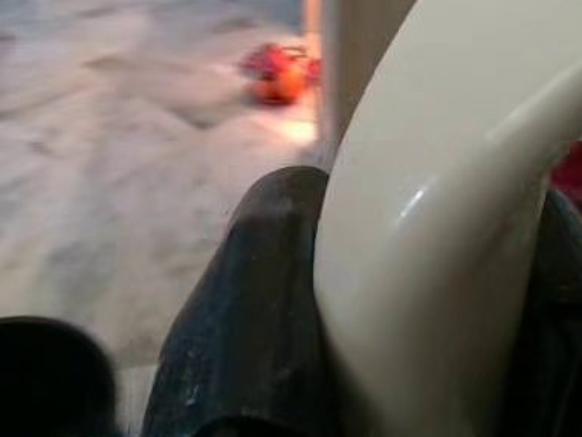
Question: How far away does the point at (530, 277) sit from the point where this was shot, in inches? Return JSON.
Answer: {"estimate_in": 2.5}

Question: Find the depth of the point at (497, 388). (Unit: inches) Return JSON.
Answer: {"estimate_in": 2.5}

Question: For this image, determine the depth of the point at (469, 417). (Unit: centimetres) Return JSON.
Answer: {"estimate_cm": 6.4}

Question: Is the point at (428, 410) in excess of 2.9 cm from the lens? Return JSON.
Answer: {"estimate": true}

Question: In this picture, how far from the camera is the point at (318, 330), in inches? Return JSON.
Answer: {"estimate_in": 2.3}

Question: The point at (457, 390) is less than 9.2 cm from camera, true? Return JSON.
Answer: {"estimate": true}

